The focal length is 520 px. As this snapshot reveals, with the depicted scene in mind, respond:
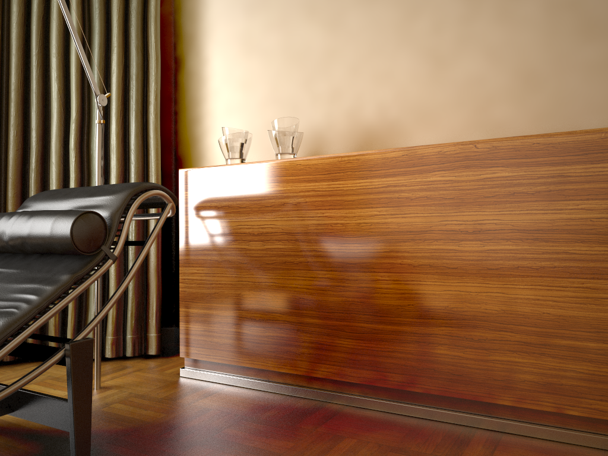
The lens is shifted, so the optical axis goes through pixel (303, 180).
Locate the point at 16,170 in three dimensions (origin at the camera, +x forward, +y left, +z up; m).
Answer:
(2.57, 1.41, 0.05)

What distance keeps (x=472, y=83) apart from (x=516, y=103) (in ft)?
0.63

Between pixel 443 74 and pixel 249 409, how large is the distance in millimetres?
1505

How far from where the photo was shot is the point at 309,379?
6.42 ft

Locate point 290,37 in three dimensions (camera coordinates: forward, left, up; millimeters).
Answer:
(2584, 66, 708)

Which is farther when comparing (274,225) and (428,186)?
(274,225)

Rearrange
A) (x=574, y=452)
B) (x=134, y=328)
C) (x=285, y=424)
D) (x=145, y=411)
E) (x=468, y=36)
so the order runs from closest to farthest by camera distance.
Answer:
(x=574, y=452) < (x=285, y=424) < (x=145, y=411) < (x=468, y=36) < (x=134, y=328)

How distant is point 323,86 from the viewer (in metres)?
2.47

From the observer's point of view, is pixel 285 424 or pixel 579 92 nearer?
pixel 285 424

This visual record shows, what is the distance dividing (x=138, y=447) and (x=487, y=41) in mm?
1899

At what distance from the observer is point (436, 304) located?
5.59 ft

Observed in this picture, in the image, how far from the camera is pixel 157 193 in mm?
1745

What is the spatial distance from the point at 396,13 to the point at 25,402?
200 cm

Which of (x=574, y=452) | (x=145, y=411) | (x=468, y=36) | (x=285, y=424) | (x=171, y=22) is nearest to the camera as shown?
(x=574, y=452)

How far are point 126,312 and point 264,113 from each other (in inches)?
47.7

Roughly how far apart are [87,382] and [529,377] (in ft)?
4.17

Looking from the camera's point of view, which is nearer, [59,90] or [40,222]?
[40,222]

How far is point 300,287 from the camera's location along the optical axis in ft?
6.46

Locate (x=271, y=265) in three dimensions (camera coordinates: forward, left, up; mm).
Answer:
(2038, 126, -328)

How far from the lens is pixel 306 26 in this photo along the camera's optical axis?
2.54m

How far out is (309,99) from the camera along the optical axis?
2.51m

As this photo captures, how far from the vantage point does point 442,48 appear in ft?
7.19

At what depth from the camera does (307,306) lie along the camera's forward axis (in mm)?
1945
